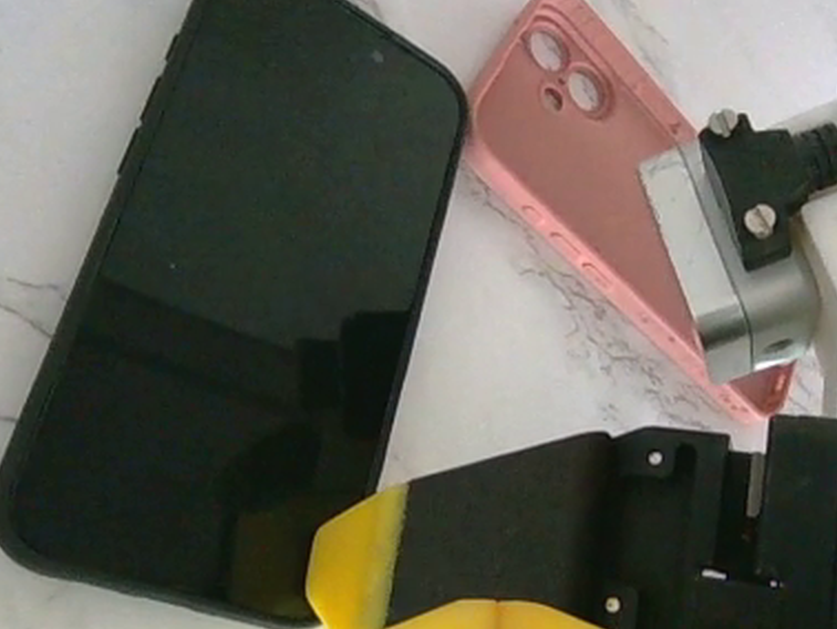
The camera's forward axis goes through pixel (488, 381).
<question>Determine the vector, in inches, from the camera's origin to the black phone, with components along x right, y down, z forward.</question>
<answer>(-2.1, -0.8, 7.4)</answer>
